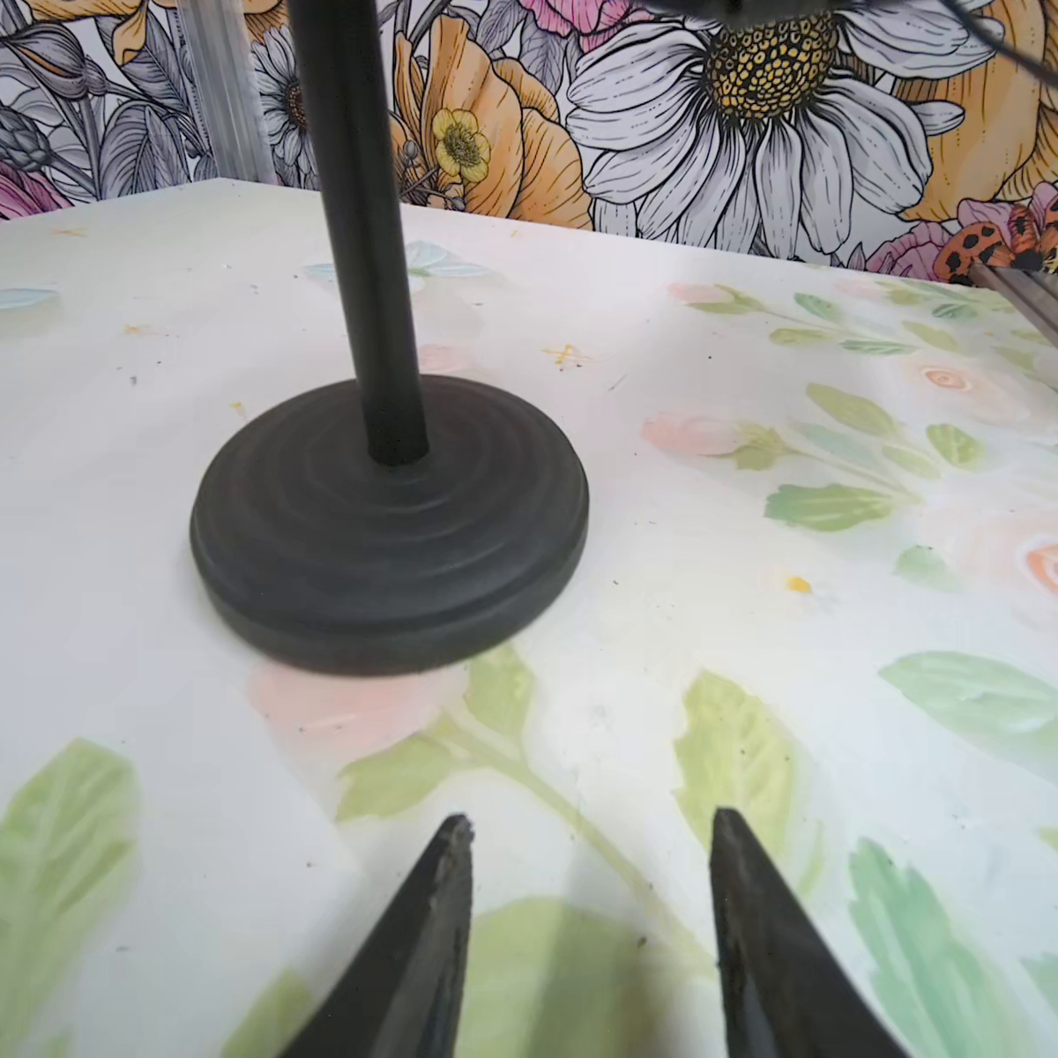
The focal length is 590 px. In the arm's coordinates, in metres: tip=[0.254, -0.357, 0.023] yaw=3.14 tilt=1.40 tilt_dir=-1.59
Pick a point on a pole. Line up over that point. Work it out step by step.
Pole: pixel (369, 228)
Where the gripper would land: (588, 910)
Gap right in the picture ~ -0.061 m
Gap up in the picture ~ 0.108 m
Picture right, in the arm's axes = (cos(yaw), sin(yaw)) = (cos(3.14), sin(3.14)) = (-1.000, 0.002)
Picture up, in the arm's axes = (-sin(yaw), cos(yaw)) = (-0.002, -1.000)
Move = gap right * picture right + gap up * picture up = -0.061 * (-1.000, 0.002) + 0.108 * (-0.002, -1.000) = (0.061, -0.108) m
Goal = tip + move = (0.254, -0.357) + (0.061, -0.108) = (0.315, -0.465) m
Distance to move = sqrt(0.061**2 + (-0.108)**2) = 0.124 m
Lined up before moving (within 0.02 m)? 0.124 >= 0.02, so no
